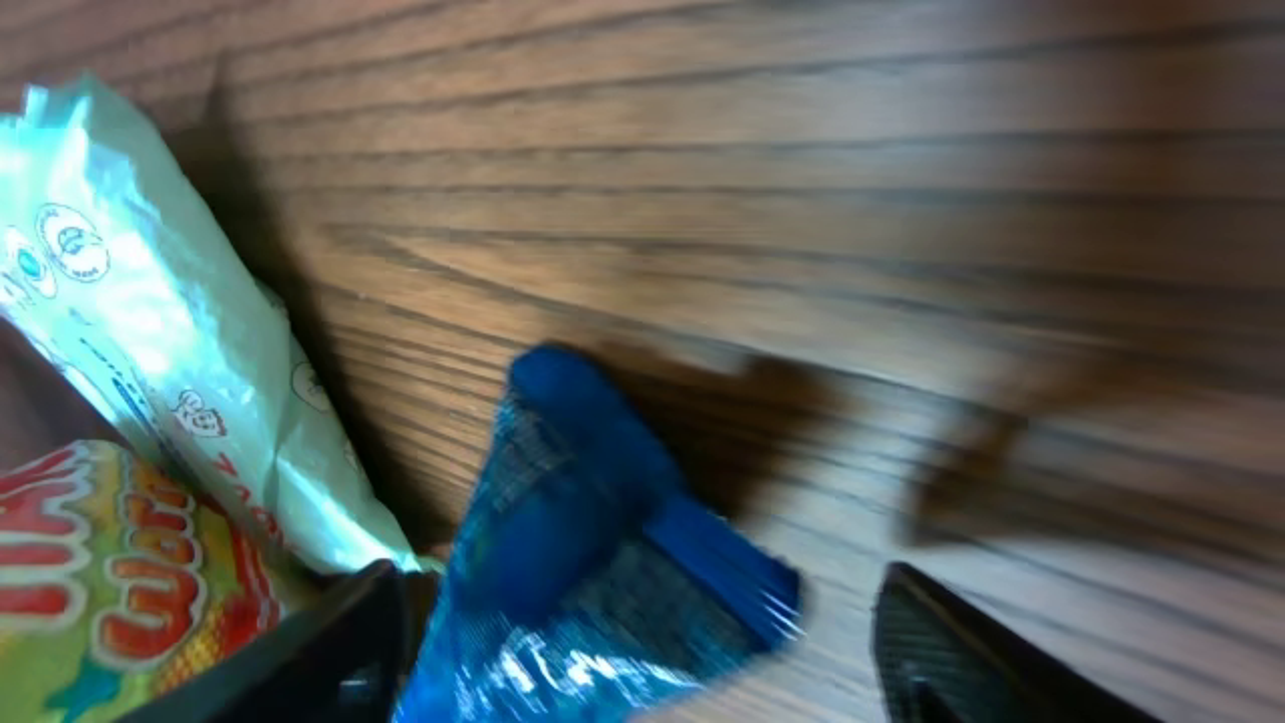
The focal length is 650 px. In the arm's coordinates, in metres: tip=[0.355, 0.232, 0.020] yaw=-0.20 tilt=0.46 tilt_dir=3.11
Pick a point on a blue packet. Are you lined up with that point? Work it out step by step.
Blue packet: pixel (613, 601)
Going straight down, the gripper lands at: (635, 597)
Offset right in the image ≈ -0.002 m
Offset up in the image ≈ 0.002 m
Image right, in the arm's axes = (cos(yaw), sin(yaw)) = (cos(-0.20), sin(-0.20)) = (0.980, -0.199)
Image up, in the arm's axes = (-sin(yaw), cos(yaw)) = (0.199, 0.980)
Move = offset right × image right + offset up × image up = -0.002 × (0.980, -0.199) + 0.002 × (0.199, 0.980) = (-0.002, 0.002) m
New position = tip + move = (0.355, 0.232) + (-0.002, 0.002) = (0.353, 0.234) m
Length of the move = √((-0.002)² + 0.002²) = 0.003 m
Lined up (within 0.02 m)? 0.003 < 0.02, so yes
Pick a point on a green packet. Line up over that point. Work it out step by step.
Green packet: pixel (135, 300)
Going straight down, the gripper lands at: (635, 597)
Offset right in the image ≈ -0.102 m
Offset up in the image ≈ 0.027 m
Image right, in the arm's axes = (cos(yaw), sin(yaw)) = (cos(-0.20), sin(-0.20)) = (0.980, -0.199)
Image up, in the arm's axes = (-sin(yaw), cos(yaw)) = (0.199, 0.980)
Move = offset right × image right + offset up × image up = -0.102 × (0.980, -0.199) + 0.027 × (0.199, 0.980) = (-0.095, 0.047) m
New position = tip + move = (0.355, 0.232) + (-0.095, 0.047) = (0.260, 0.279) m
Length of the move = √((-0.095)² + 0.047²) = 0.106 m
Lined up before moving (within 0.02 m)? 0.106 ≥ 0.02, so no
